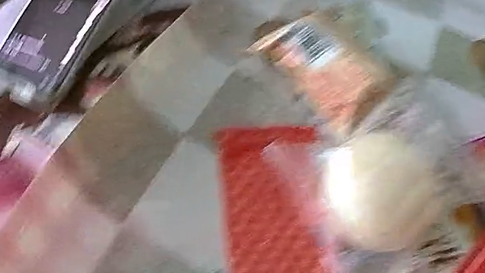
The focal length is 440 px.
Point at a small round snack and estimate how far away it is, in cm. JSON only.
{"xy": [382, 191], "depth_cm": 18.7}
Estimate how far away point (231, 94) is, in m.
0.27
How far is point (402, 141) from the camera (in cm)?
18.9
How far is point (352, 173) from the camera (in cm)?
18.7
